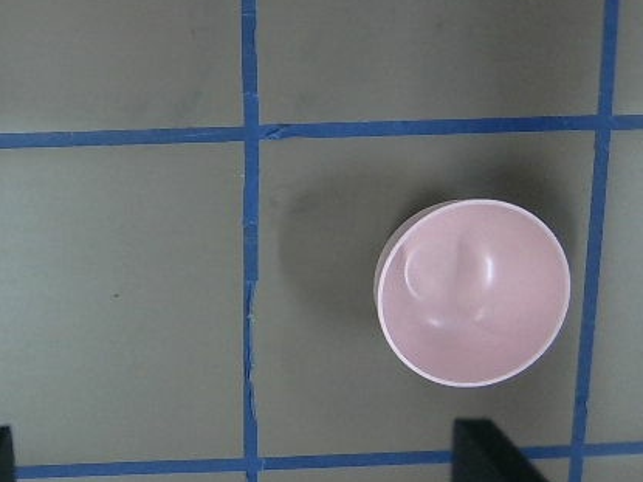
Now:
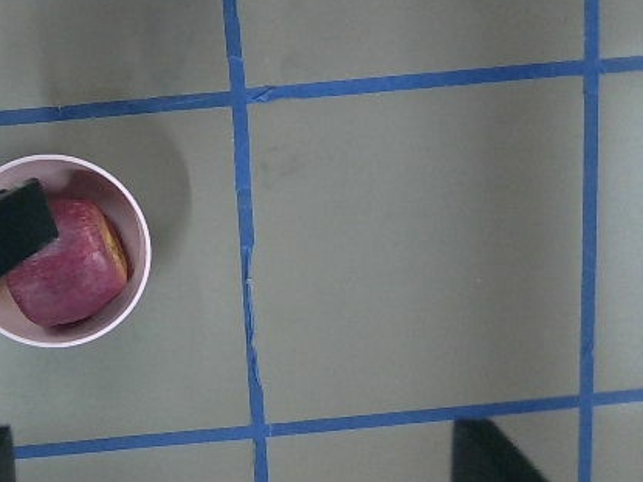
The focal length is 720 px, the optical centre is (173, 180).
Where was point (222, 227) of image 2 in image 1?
[227, 260]
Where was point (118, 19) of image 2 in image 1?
[136, 49]
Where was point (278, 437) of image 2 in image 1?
[270, 471]
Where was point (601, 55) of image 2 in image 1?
[615, 111]
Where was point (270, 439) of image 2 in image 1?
[262, 473]
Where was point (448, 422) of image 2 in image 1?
[438, 465]
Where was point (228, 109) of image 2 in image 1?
[240, 144]
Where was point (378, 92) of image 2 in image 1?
[391, 136]
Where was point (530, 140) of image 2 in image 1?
[538, 192]
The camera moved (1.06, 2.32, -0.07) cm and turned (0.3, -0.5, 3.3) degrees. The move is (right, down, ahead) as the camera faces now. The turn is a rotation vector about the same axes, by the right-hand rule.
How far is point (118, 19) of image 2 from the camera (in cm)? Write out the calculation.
Match in image 1: (136, 49)
Lens distortion: small
With the camera's turn undone = (136, 49) rotated by (-0.3, 0.5, -3.3) degrees = (135, 55)
Shift in y = 55 - 19 = 36 px
Pixels from centre = 55 - 180 = -125 px
Depth = (focal length * move down - pixels from centre * move ahead) / shift = (720 * 2.32 - (-125) * (-0.07)) / 36 = (1670.4 - 8.75) / 36 = 1661.65 / 36 = 46.2 cm
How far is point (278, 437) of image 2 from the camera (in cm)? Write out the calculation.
Match in image 1: (270, 471)
Lens distortion: small
With the camera's turn undone = (270, 471) rotated by (-0.3, 0.5, -3.3) degrees = (293, 470)
Shift in y = 470 - 437 = 33 px
Pixels from centre = 470 - 180 = 290 px
Depth = (focal length * move down - pixels from centre * move ahead) / shift = (720 * 2.32 - 290 * (-0.07)) / 33 = (1670.4 - (-20.3)) / 33 = 1690.7 / 33 = 51.2 cm
